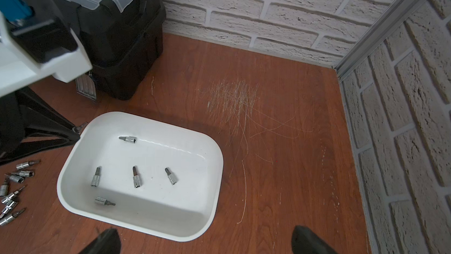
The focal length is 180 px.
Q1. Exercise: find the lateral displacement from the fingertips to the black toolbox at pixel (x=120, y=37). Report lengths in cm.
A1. Left: 15.0 cm

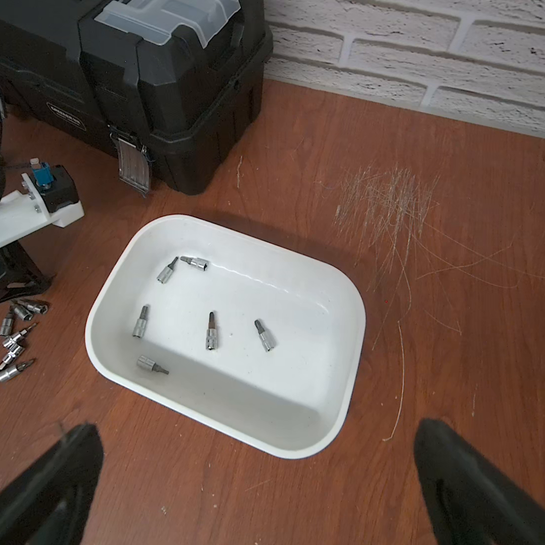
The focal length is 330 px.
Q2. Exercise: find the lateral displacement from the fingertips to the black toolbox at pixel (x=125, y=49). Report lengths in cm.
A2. Left: 12.6 cm

